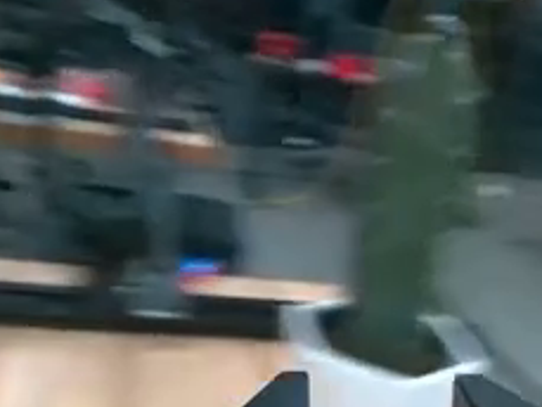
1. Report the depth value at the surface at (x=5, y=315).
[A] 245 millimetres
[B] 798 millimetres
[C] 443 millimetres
[B] 798 millimetres
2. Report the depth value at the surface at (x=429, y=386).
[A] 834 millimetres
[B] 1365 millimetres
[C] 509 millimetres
[C] 509 millimetres
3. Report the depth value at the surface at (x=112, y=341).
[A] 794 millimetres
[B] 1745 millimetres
[A] 794 millimetres
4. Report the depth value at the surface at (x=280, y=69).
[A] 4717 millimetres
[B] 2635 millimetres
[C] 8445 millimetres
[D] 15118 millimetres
[A] 4717 millimetres
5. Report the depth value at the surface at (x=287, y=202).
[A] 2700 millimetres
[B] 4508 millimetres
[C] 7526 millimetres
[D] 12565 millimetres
[B] 4508 millimetres
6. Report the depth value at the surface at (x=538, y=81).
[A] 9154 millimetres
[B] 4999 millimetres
[B] 4999 millimetres
